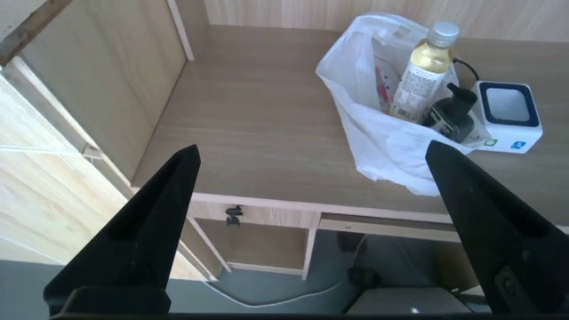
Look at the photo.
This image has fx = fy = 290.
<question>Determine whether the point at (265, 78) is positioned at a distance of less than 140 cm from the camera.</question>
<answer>yes</answer>
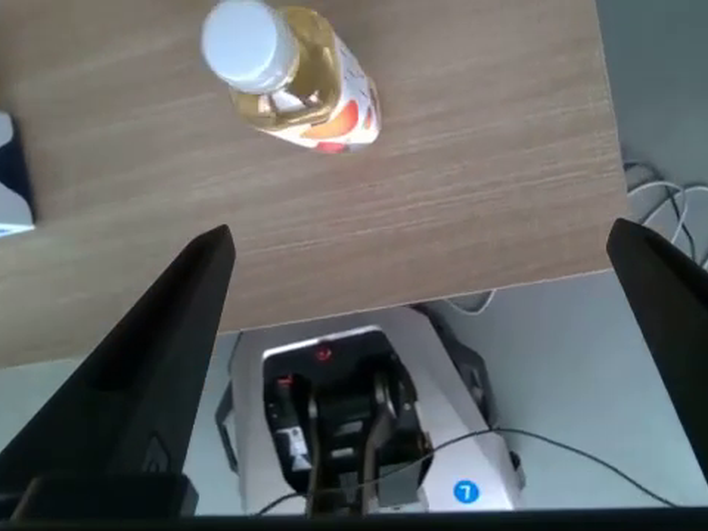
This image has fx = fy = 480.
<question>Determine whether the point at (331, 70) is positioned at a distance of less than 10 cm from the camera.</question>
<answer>no</answer>
